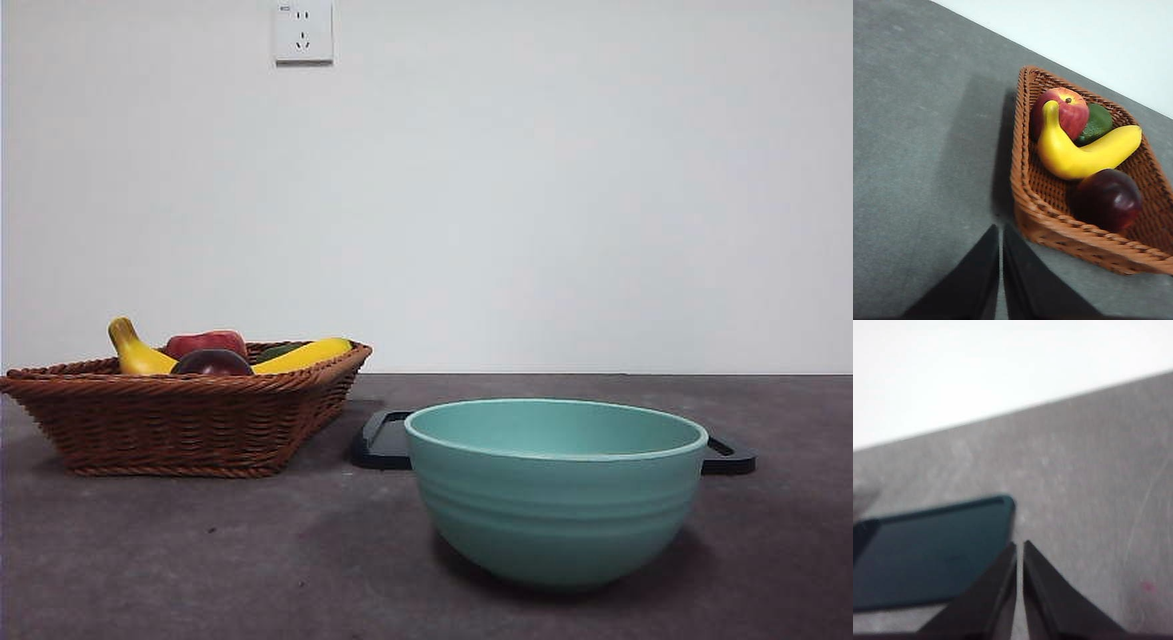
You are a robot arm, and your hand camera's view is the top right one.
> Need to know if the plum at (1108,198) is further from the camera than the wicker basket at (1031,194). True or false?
true
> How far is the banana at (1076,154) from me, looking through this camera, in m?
around 0.325 m
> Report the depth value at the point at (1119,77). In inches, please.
around 29.2 in
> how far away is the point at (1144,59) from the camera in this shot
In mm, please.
around 714 mm
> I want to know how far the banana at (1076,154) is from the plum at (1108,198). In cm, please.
around 6.1 cm
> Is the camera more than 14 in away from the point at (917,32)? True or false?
true
